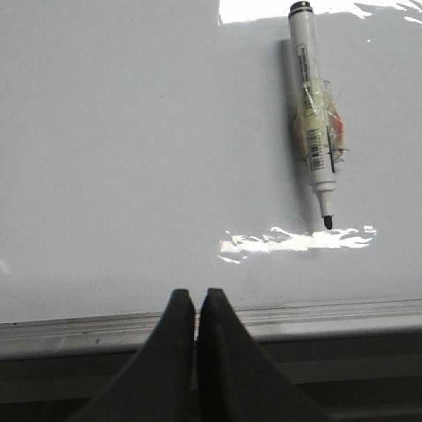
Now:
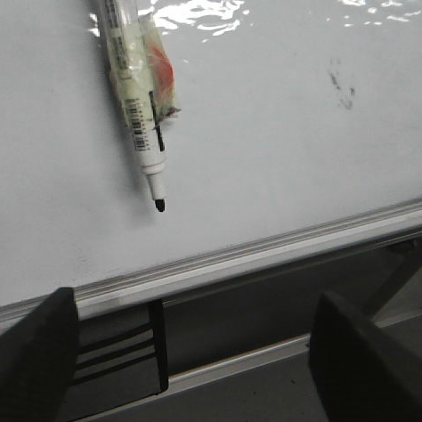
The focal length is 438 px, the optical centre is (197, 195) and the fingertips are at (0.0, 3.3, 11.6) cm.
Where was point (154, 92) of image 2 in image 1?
[330, 128]
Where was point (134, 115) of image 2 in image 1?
[313, 141]
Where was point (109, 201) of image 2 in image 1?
[280, 230]
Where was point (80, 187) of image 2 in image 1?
[258, 212]
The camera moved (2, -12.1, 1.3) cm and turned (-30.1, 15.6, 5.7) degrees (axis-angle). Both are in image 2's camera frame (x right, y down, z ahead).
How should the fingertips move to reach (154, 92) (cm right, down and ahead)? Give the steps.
Same point in image 1: (330, 128)
Lens distortion: small
Without the rotation = (330, 128) rotated by (30.1, -15.6, -5.7) degrees = (200, -158)
Disparity in y = -158 - 92 = -250 px
Pixels from centre = -158 - 195 = -353 px
Depth = (focal length · move down - pixels from centre · move ahead) / disparity = (438 · (-12.1) - (-353) · 1.3) / (-250) = (-5299.8 - (-458.9)) / (-250) = -4840.9 / (-250) = 19.4 cm
Right of the camera = (x - centre x) · depth / focal length = (154 - 197) · 19.4 / 438 = -1.9 cm
Down from the camera = (y - centre y) · depth / focal length = (92 - 195) · 19.4 / 438 = -4.6 cm
Offset = (right, down, depth) - fingertips = (-1.9, -4.6, 19.4) - (0.0, 3.3, 11.6) = (-1.9, -7.9, 7.8) cm
Between the fingers? no
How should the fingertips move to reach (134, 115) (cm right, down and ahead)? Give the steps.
Same point in image 1: (313, 141)
Lens distortion: small
Without the rotation = (313, 141) rotated by (30.1, -15.6, -5.7) degrees = (181, -138)
Disparity in y = -138 - 115 = -253 px
Pixels from centre = -138 - 195 = -333 px
Depth = (focal length · move down - pixels from centre · move ahead) / disparity = (438 · (-12.1) - (-333) · 1.3) / (-253) = (-5299.8 - (-432.9)) / (-253) = -4866.9 / (-253) = 19.2 cm
Right of the camera = (x - centre x) · depth / focal length = (134 - 197) · 19.2 / 438 = -2.8 cm
Down from the camera = (y - centre y) · depth / focal length = (115 - 195) · 19.2 / 438 = -3.5 cm
Offset = (right, down, depth) - fingertips = (-2.8, -3.5, 19.2) - (0.0, 3.3, 11.6) = (-2.8, -6.8, 7.6) cm
Between the fingers? no
